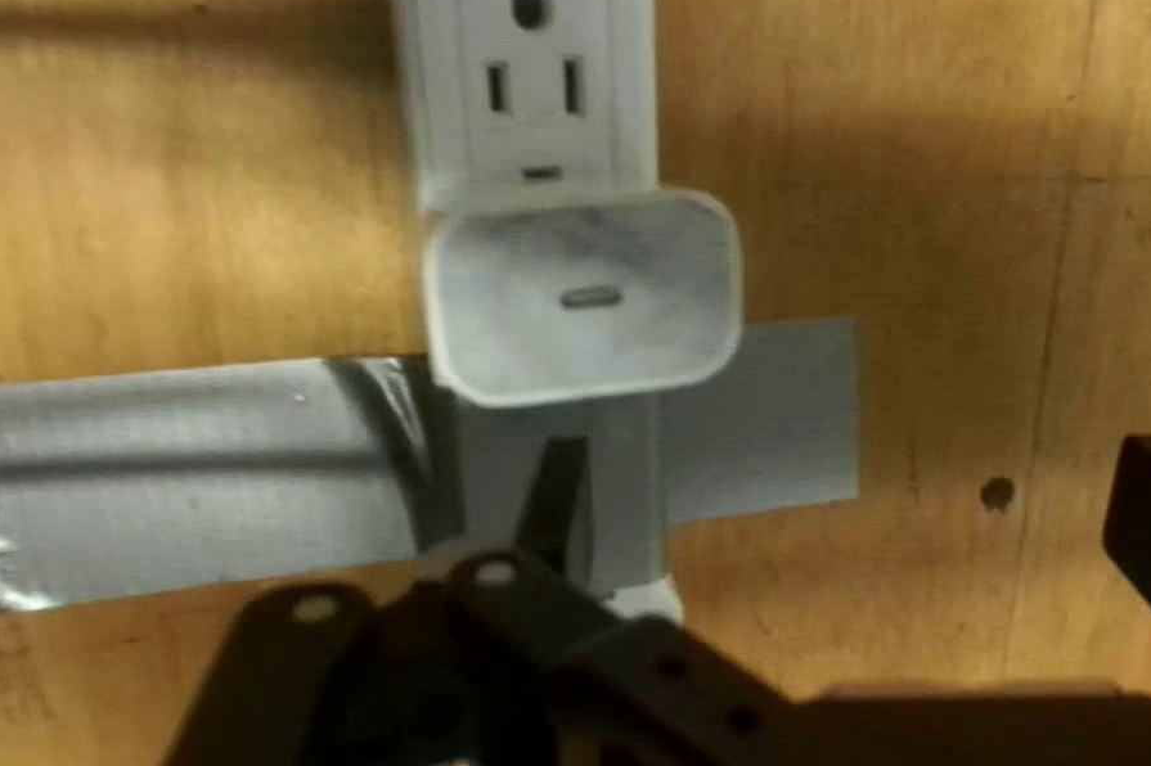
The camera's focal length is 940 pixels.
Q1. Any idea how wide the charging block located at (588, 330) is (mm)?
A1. About 29 mm, judging by the image.

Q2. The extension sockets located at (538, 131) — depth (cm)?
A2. About 16.4 cm from the camera.

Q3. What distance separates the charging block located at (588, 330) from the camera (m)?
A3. The camera is 0.138 m from the charging block located at (588, 330).

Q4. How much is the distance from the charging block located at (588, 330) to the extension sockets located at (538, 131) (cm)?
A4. Somewhere around 4.7 cm.

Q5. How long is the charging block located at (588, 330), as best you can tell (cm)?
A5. Roughly 4.6 cm at its longest.

